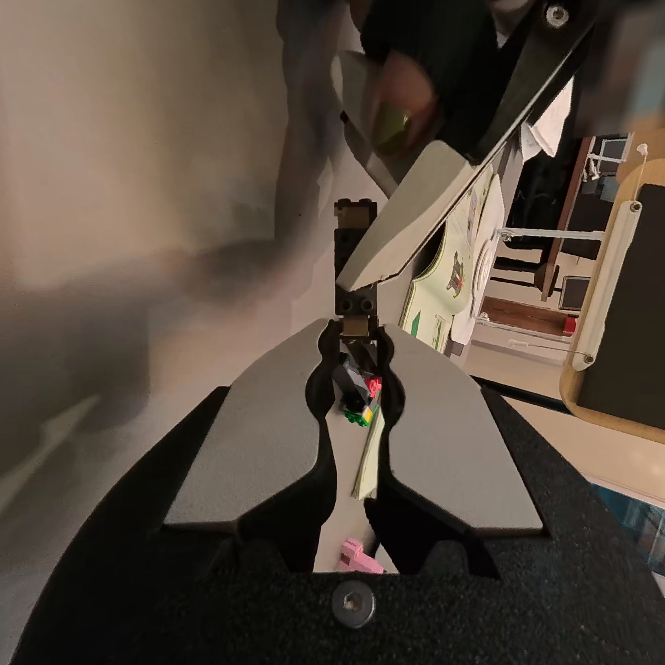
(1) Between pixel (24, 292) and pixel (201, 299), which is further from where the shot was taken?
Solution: pixel (201, 299)
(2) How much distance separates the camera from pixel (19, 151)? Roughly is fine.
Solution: 3 inches
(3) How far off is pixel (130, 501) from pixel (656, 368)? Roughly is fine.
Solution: 22 inches
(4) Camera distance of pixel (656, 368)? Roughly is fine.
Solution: 16 inches
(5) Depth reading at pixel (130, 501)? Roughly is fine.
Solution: 3 inches
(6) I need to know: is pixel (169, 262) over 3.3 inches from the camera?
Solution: yes
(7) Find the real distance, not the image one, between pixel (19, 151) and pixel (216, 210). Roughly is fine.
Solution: 2 inches
